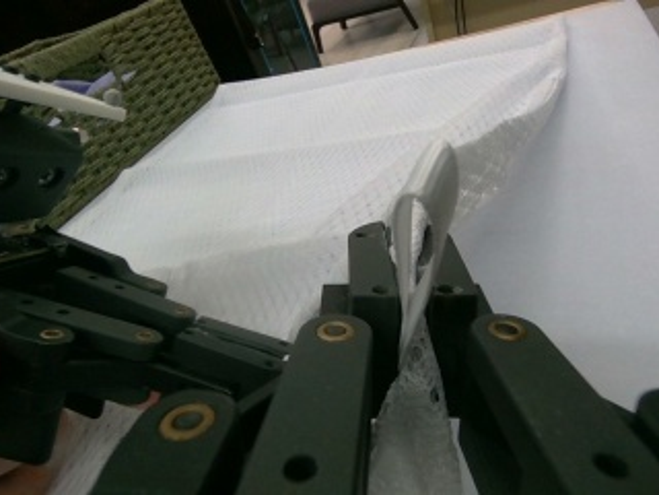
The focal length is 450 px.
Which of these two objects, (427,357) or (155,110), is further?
(155,110)

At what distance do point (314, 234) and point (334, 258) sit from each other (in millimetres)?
31

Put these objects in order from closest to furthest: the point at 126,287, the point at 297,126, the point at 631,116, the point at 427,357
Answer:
the point at 427,357 → the point at 126,287 → the point at 631,116 → the point at 297,126

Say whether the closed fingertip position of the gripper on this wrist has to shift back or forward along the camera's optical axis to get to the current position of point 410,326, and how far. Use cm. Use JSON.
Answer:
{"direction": "back", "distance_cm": 3.3}

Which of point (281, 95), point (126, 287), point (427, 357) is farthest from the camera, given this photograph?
point (281, 95)

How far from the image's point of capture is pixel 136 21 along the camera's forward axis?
19.11 inches

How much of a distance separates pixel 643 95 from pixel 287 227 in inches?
8.93

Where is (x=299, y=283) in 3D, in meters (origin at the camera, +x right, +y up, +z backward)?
(-0.014, -0.018, -0.225)

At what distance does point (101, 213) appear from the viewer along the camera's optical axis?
39.7 cm

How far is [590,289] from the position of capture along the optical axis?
16.3 cm

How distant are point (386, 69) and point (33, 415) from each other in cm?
39.7

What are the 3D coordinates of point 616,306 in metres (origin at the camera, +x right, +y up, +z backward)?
(0.105, -0.021, -0.153)

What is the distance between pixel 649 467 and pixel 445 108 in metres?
0.307

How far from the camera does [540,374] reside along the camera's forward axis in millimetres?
59

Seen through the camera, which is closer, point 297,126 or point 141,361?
point 141,361

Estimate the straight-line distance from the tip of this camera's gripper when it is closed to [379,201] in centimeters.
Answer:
14.5

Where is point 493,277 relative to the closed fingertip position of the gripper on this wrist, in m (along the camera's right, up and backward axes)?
(0.050, -0.006, -0.073)

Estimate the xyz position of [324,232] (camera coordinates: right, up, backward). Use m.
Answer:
(-0.002, 0.009, -0.250)

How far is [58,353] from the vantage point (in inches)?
4.81

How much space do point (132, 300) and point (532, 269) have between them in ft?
0.498

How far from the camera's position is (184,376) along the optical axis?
0.135 metres

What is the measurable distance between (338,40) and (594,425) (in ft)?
11.583

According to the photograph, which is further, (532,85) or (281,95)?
(281,95)

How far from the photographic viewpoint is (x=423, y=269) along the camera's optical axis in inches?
3.40

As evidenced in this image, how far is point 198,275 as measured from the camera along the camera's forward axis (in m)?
0.262

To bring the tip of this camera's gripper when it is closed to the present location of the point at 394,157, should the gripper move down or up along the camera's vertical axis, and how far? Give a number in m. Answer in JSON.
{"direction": "up", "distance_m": 0.065}

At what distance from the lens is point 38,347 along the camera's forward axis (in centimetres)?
11.9
